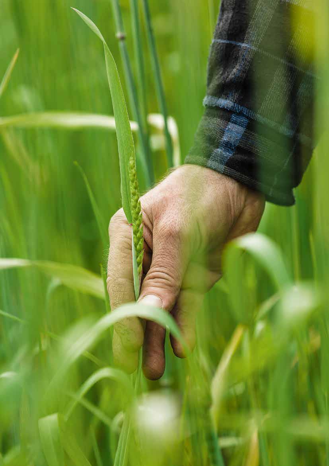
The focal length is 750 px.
how long the grass blade located at (119,118) is, in cm? Leave out the unit. -> 16.3
between the shirt cuff located at (249,153) and the grass blade located at (119,118) which is further from camera -> shirt cuff
Report the point-to-point distance between the shirt cuff located at (249,153) and the curved leaf located at (105,325). Give it in cm. Leave out the unit. -> 32.7
